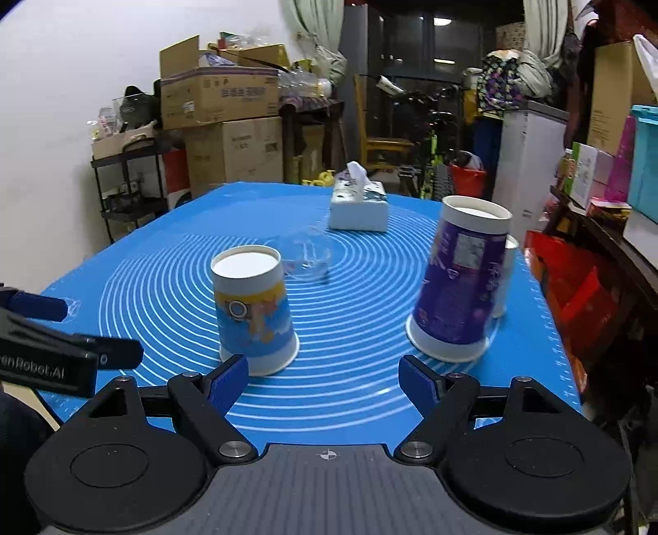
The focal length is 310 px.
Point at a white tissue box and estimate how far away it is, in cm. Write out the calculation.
Pixel: (350, 212)
Endpoints: (330, 200), (387, 204)
Size in pixels = √((387 - 330)² + (204 - 200)²) = 57 px
True size ≈ 8.7 cm
Depth = focal length · true size / size in pixels = 310 · 8.7 / 57 = 47.3 cm
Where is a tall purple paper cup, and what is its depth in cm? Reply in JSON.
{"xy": [451, 315], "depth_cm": 23.3}
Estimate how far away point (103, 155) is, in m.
0.941
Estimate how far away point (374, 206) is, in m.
0.455
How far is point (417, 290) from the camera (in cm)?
33.9
